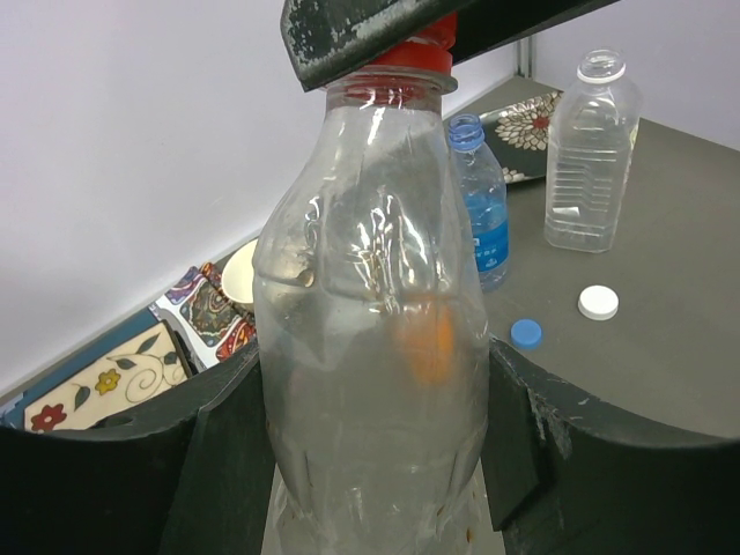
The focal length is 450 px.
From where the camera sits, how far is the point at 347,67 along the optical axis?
0.083 m

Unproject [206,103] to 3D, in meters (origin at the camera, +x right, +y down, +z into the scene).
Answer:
(-0.233, -0.240, 0.615)

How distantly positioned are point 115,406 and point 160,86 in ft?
1.349

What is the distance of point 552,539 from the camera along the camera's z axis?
0.077 meters

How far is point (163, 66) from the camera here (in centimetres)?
56.5

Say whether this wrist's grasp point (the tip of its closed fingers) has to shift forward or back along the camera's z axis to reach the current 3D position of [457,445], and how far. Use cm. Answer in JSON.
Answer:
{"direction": "back", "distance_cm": 4.6}

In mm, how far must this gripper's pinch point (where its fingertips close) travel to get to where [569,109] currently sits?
396

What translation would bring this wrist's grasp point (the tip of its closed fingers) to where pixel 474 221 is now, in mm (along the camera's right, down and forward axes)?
(101, -78, 318)

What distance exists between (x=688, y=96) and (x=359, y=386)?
2.534 ft

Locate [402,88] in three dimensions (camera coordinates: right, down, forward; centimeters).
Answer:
(0.6, -4.1, 9.7)

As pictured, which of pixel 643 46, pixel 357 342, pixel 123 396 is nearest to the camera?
pixel 357 342

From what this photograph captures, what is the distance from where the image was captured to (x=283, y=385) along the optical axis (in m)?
0.100

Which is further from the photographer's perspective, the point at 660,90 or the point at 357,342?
the point at 660,90

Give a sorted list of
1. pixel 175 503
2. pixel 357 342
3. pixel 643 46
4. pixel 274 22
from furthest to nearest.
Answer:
pixel 643 46
pixel 274 22
pixel 357 342
pixel 175 503

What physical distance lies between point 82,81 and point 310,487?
0.609m

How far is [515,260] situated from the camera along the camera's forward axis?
1.880ft

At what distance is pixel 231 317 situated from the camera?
2.013ft

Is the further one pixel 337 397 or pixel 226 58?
pixel 226 58

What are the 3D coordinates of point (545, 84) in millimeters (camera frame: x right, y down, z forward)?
(307, -351, 814)

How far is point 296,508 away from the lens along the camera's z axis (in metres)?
0.107

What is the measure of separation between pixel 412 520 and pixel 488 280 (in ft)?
1.478

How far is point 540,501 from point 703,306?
503mm

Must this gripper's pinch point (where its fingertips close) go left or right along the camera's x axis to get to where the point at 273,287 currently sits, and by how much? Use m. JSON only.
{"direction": "left", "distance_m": 0.023}

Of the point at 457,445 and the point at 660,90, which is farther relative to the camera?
the point at 660,90

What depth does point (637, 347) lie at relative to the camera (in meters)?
0.462

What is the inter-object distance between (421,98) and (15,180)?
0.638 meters

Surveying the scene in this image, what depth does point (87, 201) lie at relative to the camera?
599mm
